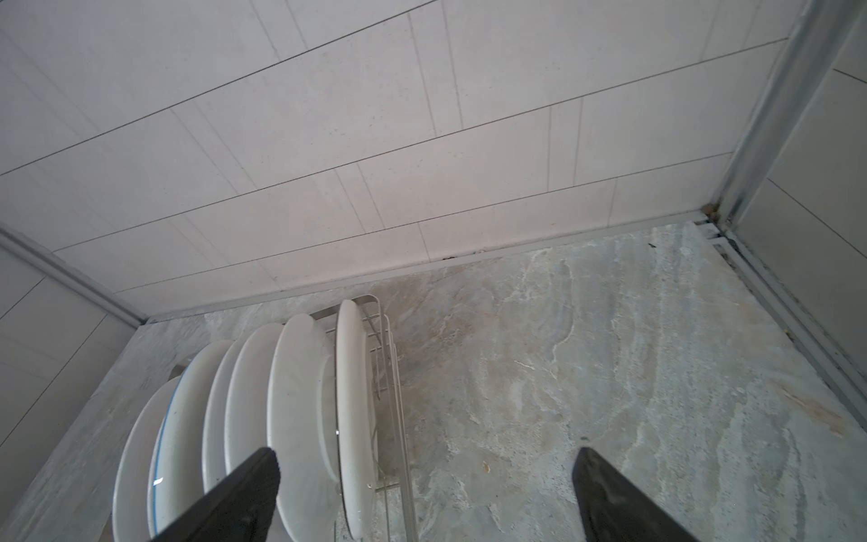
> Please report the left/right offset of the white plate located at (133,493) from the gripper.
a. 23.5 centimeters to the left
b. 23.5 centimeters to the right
a
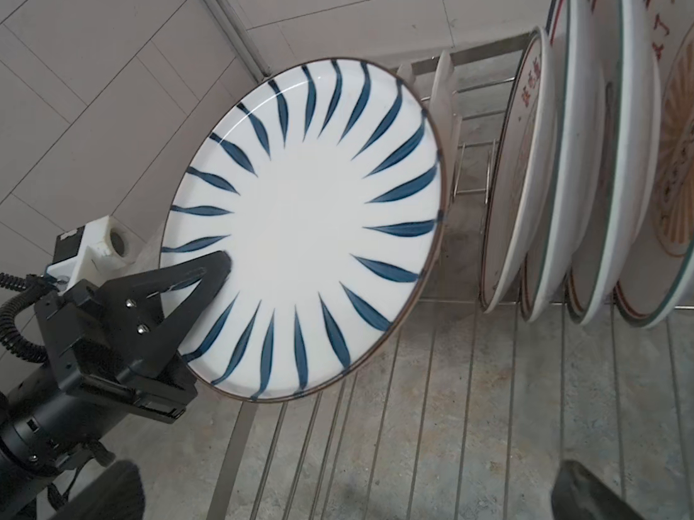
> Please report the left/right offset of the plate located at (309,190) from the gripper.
1.4 centimeters to the left
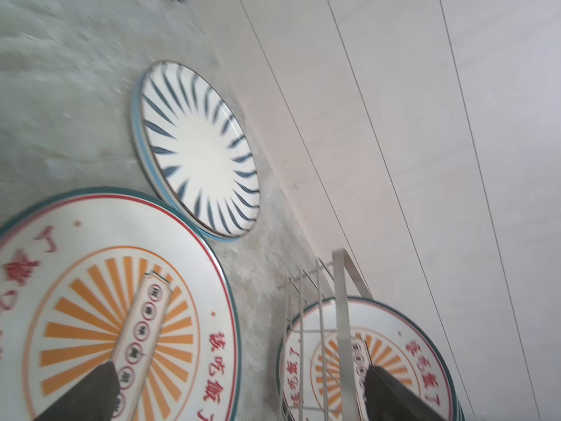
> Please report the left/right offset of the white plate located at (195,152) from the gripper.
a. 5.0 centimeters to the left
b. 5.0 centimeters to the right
a
